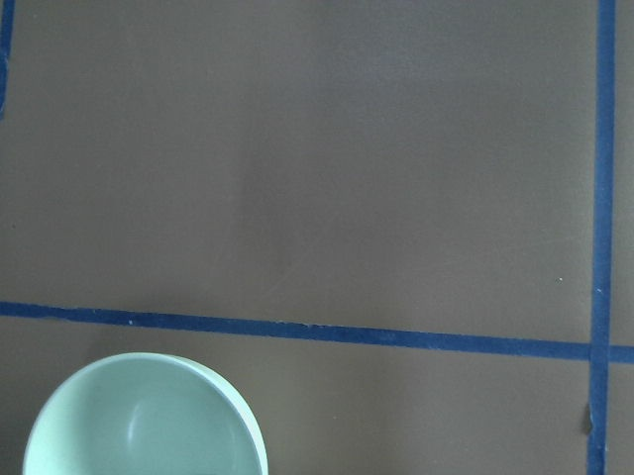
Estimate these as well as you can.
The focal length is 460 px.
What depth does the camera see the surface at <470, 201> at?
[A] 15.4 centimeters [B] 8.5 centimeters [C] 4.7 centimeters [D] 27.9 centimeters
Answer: D
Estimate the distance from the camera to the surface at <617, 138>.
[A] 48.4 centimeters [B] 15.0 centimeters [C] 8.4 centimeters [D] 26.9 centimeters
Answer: D
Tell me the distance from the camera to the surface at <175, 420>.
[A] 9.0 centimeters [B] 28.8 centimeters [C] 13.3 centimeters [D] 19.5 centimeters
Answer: B
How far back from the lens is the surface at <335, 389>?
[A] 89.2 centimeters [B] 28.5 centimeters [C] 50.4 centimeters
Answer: B
